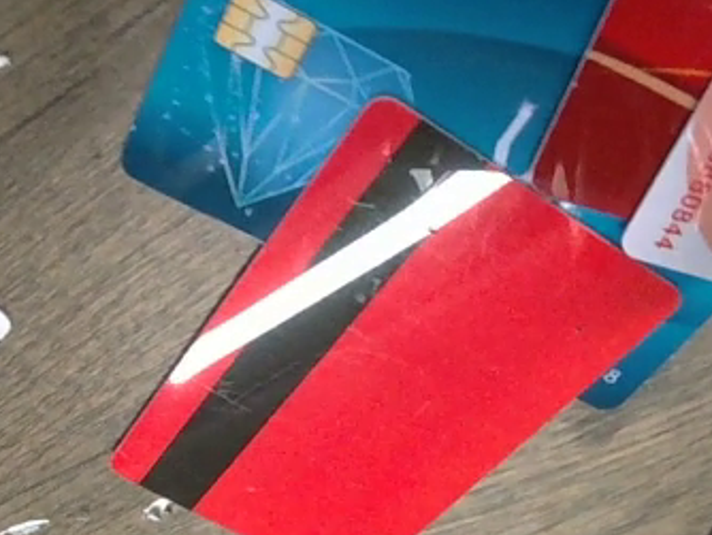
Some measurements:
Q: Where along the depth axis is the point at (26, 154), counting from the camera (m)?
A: 0.116 meters
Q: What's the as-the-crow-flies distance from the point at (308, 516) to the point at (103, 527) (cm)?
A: 4.1 centimeters
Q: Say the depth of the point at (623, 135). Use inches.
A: 4.3 inches
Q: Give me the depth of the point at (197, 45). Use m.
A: 0.106 meters
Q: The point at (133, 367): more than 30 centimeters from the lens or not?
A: No
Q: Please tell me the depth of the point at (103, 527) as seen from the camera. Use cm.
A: 15.8 centimeters
